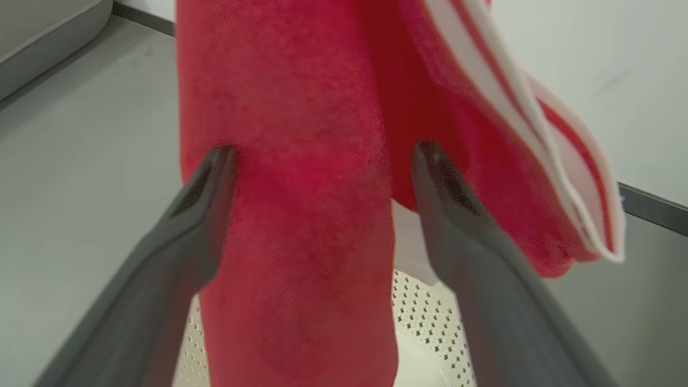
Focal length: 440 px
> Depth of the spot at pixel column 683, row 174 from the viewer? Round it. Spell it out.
Fifty centimetres.
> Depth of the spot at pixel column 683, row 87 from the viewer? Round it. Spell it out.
Forty-four centimetres.
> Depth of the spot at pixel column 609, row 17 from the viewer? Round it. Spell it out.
Forty-three centimetres.
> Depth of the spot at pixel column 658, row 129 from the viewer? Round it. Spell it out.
Forty-eight centimetres.
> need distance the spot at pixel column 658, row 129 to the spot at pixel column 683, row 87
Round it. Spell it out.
Six centimetres.
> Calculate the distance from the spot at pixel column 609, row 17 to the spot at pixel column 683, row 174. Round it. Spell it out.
Nineteen centimetres.
